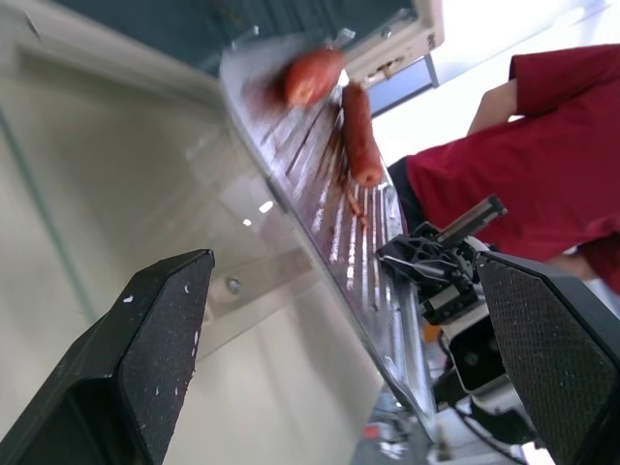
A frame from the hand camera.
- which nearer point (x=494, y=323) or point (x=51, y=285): point (x=494, y=323)
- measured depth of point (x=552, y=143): 86.3 cm
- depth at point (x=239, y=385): 22.1 cm
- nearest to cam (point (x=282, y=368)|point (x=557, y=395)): point (x=557, y=395)
